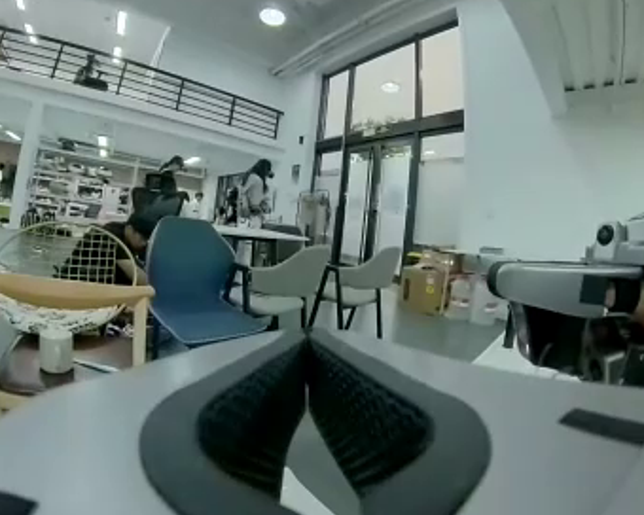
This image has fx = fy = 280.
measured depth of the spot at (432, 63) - 395.3 cm.
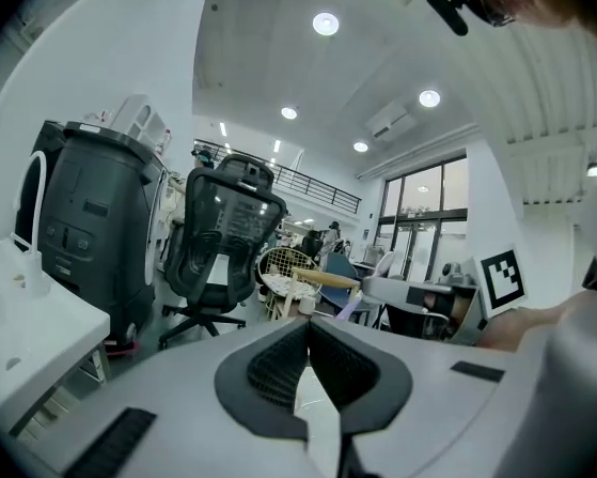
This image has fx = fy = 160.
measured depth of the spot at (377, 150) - 556.2 cm.
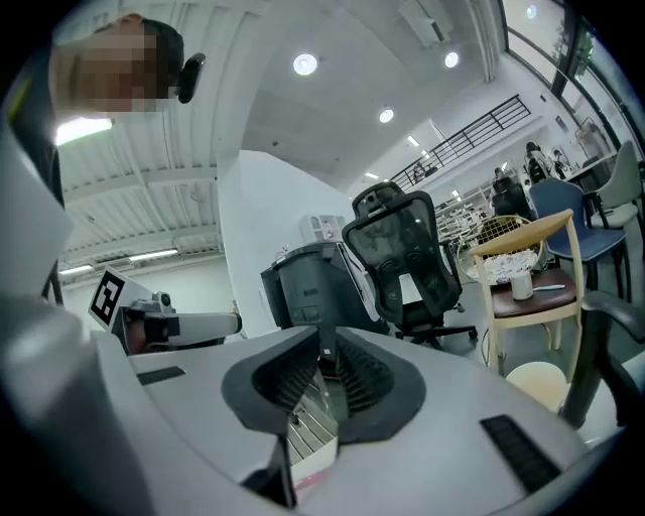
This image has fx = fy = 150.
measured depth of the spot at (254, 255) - 124.9 cm.
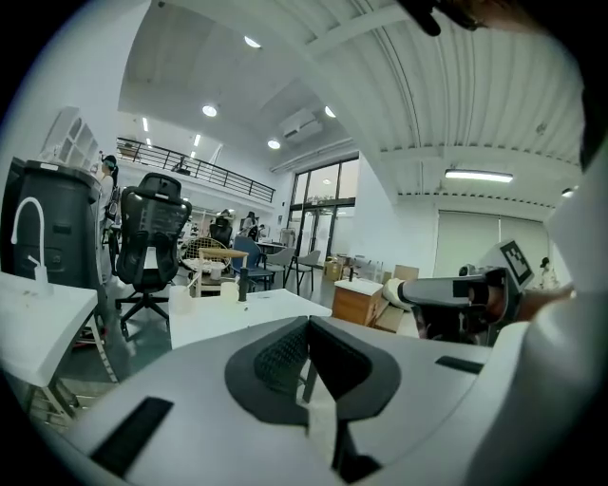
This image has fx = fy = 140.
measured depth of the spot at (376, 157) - 198.3 cm.
